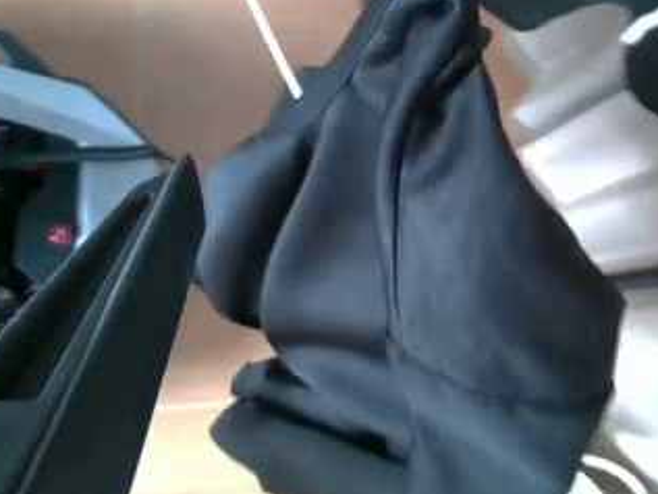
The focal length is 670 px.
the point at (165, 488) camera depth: 1183 mm
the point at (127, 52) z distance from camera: 1245 mm
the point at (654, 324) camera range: 1022 mm
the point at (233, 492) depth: 1199 mm
